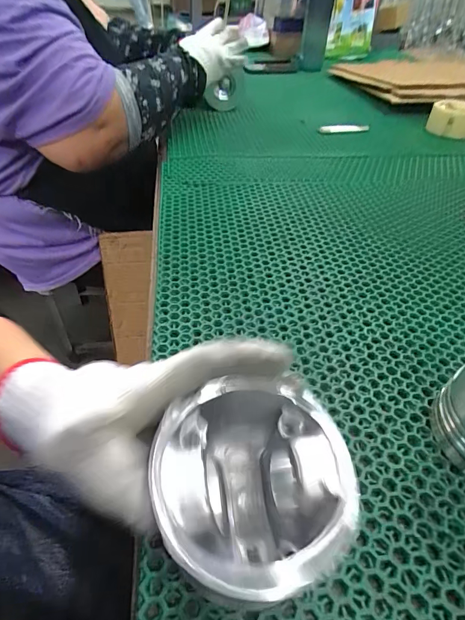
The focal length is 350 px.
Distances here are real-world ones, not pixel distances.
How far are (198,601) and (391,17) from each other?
71.60 inches

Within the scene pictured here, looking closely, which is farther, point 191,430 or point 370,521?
point 370,521

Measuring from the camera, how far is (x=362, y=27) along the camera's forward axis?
1.293 m

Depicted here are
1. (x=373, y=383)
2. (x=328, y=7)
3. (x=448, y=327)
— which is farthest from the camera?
(x=328, y=7)

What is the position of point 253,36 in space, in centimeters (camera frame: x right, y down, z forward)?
(7.1, -92.9, 132.6)

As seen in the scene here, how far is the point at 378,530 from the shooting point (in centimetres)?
21.2

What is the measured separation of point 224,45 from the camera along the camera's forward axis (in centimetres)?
75.3

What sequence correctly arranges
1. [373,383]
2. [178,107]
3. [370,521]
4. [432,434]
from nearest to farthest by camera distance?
[370,521]
[432,434]
[373,383]
[178,107]

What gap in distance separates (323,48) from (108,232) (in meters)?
0.972

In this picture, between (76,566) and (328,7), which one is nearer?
(76,566)

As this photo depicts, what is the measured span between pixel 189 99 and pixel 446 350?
24.16 inches

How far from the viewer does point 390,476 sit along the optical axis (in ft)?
0.777

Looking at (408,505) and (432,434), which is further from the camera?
(432,434)

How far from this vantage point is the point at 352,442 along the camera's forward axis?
254 mm

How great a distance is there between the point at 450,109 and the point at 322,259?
1.859 ft

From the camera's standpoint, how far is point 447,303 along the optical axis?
0.376 m

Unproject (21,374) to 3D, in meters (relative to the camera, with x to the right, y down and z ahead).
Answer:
(-0.126, 0.040, 0.208)

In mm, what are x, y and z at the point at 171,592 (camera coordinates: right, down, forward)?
(-34, 160, 185)

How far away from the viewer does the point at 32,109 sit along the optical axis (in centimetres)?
55.6

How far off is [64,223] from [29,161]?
0.121m

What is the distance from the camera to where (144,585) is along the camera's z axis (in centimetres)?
18.6

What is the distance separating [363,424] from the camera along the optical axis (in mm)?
266

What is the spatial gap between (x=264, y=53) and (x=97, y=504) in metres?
1.599
